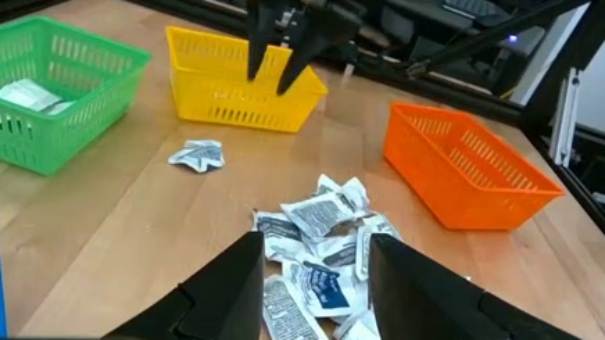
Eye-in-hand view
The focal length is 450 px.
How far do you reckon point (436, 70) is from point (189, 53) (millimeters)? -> 449 millimeters
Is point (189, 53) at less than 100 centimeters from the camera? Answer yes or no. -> Yes
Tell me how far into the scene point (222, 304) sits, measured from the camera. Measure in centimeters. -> 6.9 centimeters
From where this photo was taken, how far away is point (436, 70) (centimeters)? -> 76.4 centimeters
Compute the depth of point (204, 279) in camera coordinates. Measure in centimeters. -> 7.8 centimeters
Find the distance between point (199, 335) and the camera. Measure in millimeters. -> 60 millimeters
